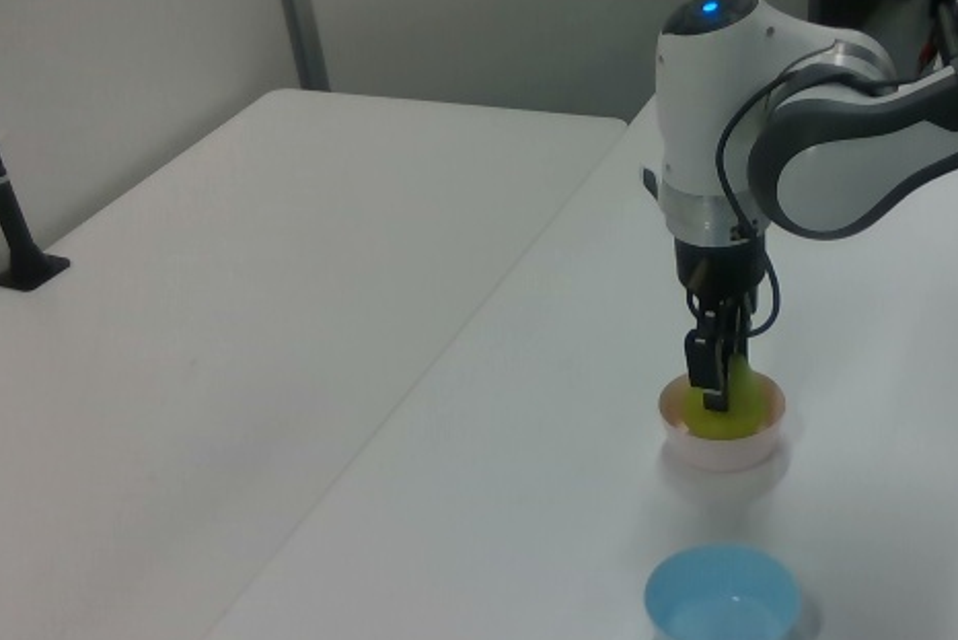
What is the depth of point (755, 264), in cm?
100.1
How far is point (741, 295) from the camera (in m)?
1.010
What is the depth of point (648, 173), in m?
1.022
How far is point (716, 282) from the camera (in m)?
1.000
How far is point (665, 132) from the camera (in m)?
0.930
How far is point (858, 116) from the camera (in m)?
0.809
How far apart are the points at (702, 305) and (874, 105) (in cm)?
25.4
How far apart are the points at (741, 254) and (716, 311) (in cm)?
5.6
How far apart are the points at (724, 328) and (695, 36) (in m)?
0.255
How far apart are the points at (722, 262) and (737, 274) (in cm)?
1.8
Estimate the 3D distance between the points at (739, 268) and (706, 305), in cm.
4.4
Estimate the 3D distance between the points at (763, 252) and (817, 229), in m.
0.160
